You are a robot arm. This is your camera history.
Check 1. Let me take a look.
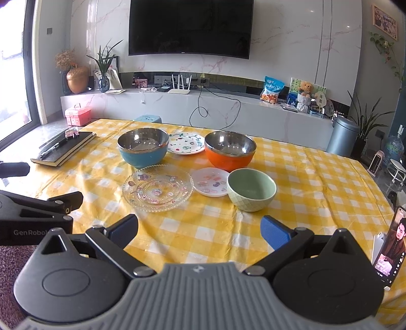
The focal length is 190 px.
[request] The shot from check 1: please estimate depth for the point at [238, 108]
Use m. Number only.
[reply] 1.51
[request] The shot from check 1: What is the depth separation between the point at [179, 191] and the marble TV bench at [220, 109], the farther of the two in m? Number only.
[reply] 1.14
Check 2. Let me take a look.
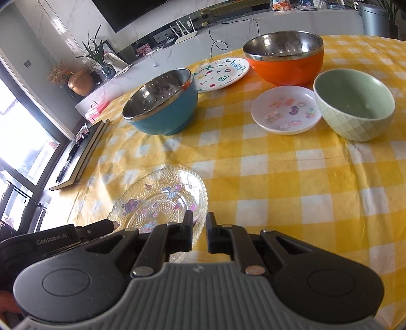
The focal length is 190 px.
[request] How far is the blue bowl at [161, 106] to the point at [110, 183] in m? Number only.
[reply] 0.17
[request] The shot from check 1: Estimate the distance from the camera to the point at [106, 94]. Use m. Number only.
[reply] 1.67
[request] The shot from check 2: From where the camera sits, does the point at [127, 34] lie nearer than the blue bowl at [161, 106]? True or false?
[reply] false
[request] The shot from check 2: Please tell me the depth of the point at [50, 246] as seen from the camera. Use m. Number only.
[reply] 0.11
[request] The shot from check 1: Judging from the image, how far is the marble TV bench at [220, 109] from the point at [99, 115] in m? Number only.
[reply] 1.28
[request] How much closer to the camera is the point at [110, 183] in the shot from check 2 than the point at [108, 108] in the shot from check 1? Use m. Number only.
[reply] 1.43
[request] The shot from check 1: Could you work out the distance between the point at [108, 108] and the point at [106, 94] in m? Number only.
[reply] 0.15
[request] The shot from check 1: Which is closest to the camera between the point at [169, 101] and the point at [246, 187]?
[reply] point at [246, 187]
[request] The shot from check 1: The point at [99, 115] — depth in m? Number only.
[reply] 1.80
